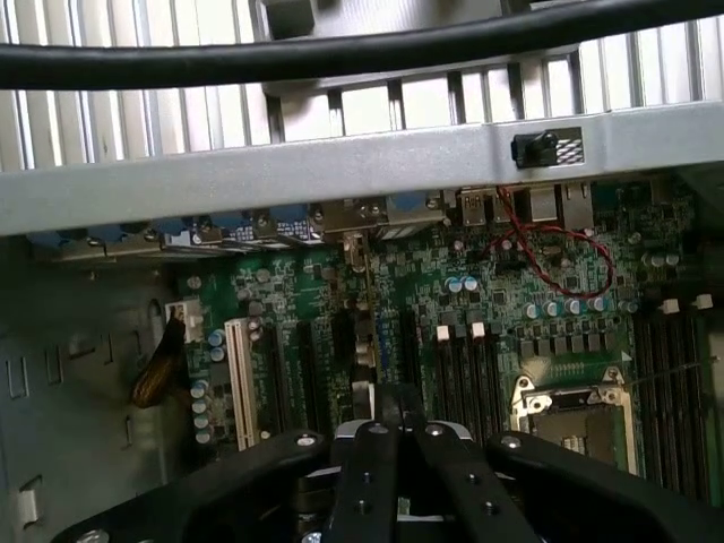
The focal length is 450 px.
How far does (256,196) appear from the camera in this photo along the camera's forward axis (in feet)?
0.385

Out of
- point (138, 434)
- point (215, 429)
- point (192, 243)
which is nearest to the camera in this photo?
point (192, 243)

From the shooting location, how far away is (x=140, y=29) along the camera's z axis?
0.932 feet

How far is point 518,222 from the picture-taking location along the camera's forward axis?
25.7cm

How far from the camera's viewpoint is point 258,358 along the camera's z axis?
0.884ft

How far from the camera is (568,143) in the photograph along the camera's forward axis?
120 mm

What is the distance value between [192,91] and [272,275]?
0.132 metres

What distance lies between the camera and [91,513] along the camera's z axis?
0.181 meters

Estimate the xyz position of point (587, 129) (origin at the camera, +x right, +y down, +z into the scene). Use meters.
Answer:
(0.062, -0.040, 0.120)

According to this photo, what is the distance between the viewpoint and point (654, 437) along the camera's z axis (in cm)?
27.5

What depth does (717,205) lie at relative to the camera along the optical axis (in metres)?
0.221

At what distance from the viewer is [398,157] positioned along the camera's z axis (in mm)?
118

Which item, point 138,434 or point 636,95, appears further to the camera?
point 636,95

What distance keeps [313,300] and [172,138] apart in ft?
0.460

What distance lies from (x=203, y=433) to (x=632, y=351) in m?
0.268

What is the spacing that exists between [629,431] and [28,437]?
31.0cm

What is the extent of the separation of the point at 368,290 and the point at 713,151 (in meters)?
0.176

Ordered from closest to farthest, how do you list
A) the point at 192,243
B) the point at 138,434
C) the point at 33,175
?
the point at 33,175
the point at 192,243
the point at 138,434

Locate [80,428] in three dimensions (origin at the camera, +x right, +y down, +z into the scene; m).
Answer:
(-0.115, 0.062, 0.180)

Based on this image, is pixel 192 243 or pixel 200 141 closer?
pixel 192 243

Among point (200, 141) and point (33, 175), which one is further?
point (200, 141)

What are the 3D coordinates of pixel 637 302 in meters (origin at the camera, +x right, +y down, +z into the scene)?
(0.170, 0.016, 0.271)

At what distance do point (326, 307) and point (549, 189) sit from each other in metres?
0.144
